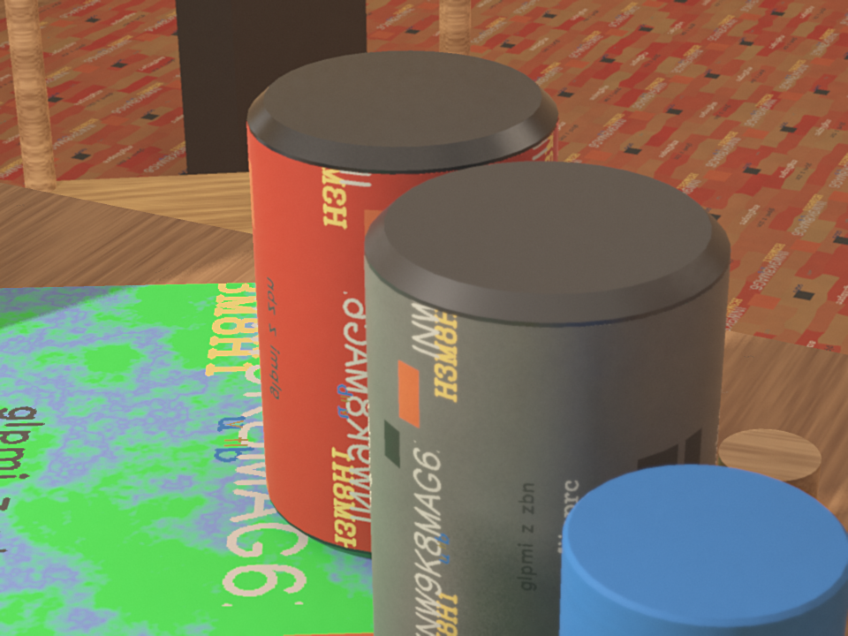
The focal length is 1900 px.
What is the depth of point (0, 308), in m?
0.598
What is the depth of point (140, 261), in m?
0.630
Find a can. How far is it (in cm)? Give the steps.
Pixel: (526, 377)
Opposite edges: (367, 398), (720, 398)
Span in pixels = 720 − 367 = 353 px
Real span ≈ 7.2 cm
Depth = focal length × real span / span in pixels = 1900 × 7.2 / 353 = 38.8 cm
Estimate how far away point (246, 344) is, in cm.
57.5
